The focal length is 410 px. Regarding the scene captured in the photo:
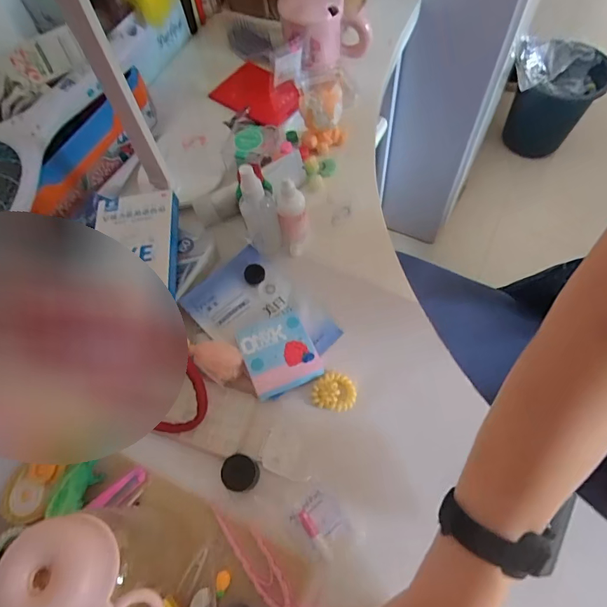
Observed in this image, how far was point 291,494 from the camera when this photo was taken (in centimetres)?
40.6

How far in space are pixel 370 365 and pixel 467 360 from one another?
0.629 meters

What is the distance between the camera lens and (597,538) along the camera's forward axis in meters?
0.374

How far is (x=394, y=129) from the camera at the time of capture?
1021 mm

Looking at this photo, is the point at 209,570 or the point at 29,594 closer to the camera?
the point at 29,594

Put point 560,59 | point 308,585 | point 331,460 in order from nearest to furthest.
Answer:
point 308,585, point 331,460, point 560,59

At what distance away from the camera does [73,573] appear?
26.6cm

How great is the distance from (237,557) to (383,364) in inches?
9.29

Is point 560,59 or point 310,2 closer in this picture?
point 310,2

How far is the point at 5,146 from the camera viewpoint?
0.513m

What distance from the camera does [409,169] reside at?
1.182 meters

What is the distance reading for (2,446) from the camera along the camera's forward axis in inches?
14.86

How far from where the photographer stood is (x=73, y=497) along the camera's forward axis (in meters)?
0.393

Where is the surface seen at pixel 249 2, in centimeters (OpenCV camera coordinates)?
(-10.4, -58.6, 80.6)

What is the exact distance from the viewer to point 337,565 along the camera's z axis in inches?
14.71

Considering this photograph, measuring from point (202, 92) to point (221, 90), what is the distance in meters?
0.030

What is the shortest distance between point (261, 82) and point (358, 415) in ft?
1.755

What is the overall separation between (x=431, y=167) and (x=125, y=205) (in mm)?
971

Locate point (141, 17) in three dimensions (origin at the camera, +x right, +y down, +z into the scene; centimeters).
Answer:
(-24.8, -43.9, 63.5)

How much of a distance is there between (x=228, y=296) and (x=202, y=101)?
0.366m

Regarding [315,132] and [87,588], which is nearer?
[87,588]

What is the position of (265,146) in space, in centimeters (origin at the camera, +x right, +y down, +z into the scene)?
(-5.4, -22.1, 58.5)

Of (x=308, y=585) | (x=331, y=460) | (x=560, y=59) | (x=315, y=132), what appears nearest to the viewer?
(x=308, y=585)
